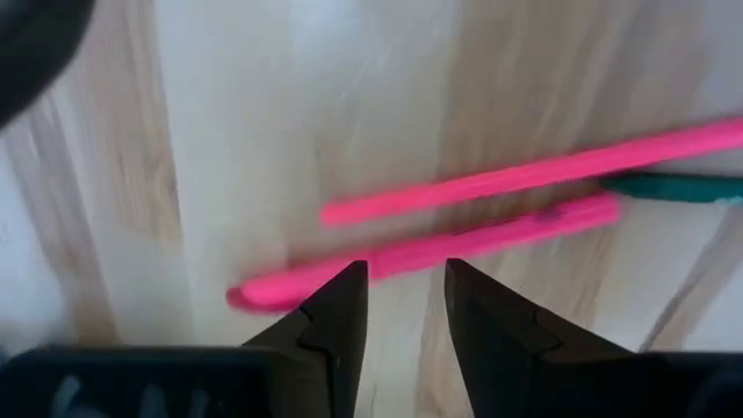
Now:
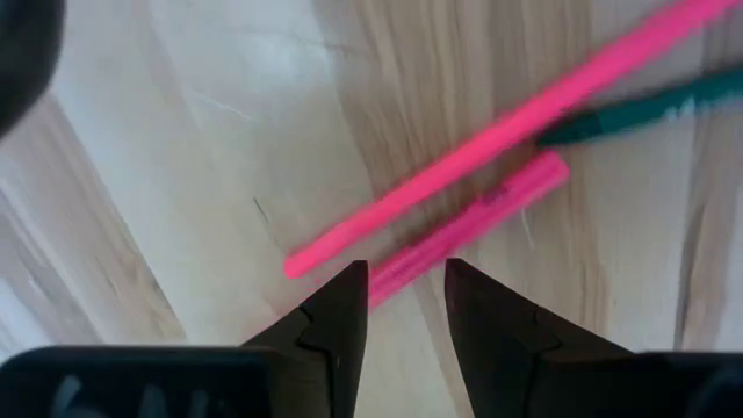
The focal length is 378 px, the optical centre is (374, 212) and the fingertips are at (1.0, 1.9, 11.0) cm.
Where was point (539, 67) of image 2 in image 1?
[632, 120]
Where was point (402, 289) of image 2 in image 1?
[420, 268]
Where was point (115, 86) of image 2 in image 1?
out of view
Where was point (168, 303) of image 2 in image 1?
[178, 207]
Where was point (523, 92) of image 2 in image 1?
[608, 135]
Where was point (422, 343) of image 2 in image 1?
[415, 319]
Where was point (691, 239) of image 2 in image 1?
[679, 298]
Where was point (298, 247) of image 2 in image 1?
[342, 198]
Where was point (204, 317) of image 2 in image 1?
[211, 231]
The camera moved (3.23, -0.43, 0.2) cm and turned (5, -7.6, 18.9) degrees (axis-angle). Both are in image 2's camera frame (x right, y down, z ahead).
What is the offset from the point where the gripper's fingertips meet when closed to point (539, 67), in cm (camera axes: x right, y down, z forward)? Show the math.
Match in image 1: (632, 120)
Lens distortion: small
Without the rotation = (632, 120) rotated by (-5, 7.6, -18.9) degrees = (660, 54)
Shift in x = 660 - 539 = 121 px
Pixels from centre = 660 - 374 = 286 px
Depth = (focal length * move right - pixels from centre * move ahead) / shift = (378 * 3.23 - 286 * 0.2) / 121 = (1220.94 - 57.2) / 121 = 1163.74 / 121 = 9.6 cm
Right of the camera = (x - centre x) * depth / focal length = (539 - 374) * 9.6 / 378 = 4.2 cm
Down from the camera = (y - centre y) * depth / focal length = (67 - 212) * 9.6 / 378 = -3.7 cm
From the fingertips = (right, down, depth) - fingertips = (4.2, -3.7, 9.6) - (1.0, 1.9, 11.0) = (3.2, -5.6, -1.4) cm
Would the fingertips close on that exact spot? no
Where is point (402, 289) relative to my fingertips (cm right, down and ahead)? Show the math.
Match in image 1: (420, 268)
Lens distortion: small
Without the rotation = (420, 268) rotated by (-5, 7.6, -18.9) degrees = (494, 276)
Shift in x = 494 - 402 = 92 px
Pixels from centre = 494 - 374 = 120 px
Depth = (focal length * move right - pixels from centre * move ahead) / shift = (378 * 3.23 - 120 * 0.2) / 92 = (1220.94 - 24) / 92 = 1196.94 / 92 = 13.0 cm
Right of the camera = (x - centre x) * depth / focal length = (402 - 374) * 13.0 / 378 = 1.0 cm
Down from the camera = (y - centre y) * depth / focal length = (289 - 212) * 13.0 / 378 = 2.6 cm
From the fingertips = (right, down, depth) - fingertips = (1.0, 2.6, 13.0) - (1.0, 1.9, 11.0) = (0.0, 0.7, 2.0) cm
Would the fingertips close on that exact spot? no
